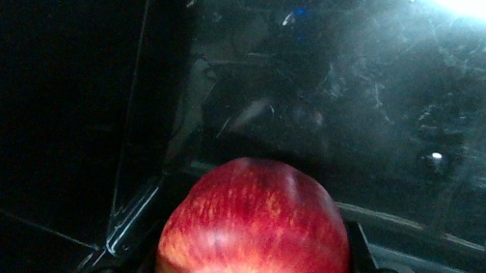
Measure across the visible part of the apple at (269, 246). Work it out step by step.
Actual size ≈ 6.5 cm
Edge pixels: (158, 246), (348, 246)
Size in the image = 348 − 158 = 190 px
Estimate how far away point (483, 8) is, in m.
0.16
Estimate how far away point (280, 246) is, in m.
0.11
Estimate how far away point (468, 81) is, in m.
0.17
